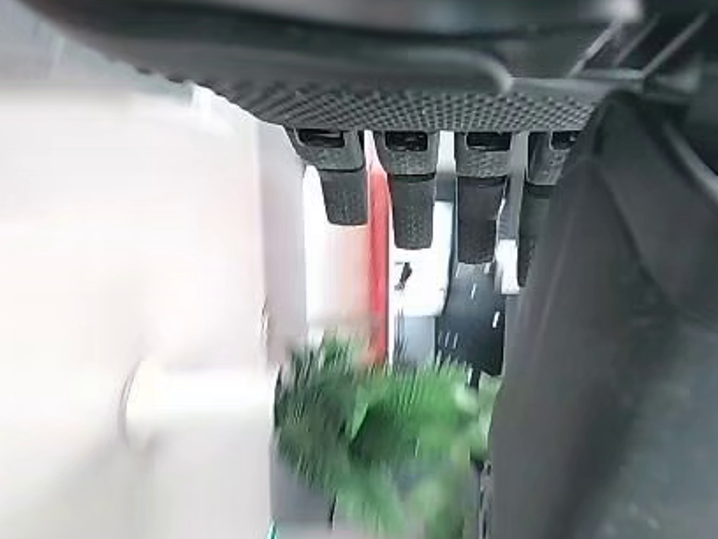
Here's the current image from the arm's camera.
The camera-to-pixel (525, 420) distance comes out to 8 centimeters.
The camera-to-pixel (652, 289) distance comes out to 6 centimeters.
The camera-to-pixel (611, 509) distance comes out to 7 centimeters.
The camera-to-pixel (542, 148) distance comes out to 10 centimeters.
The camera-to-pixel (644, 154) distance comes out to 6 centimeters.
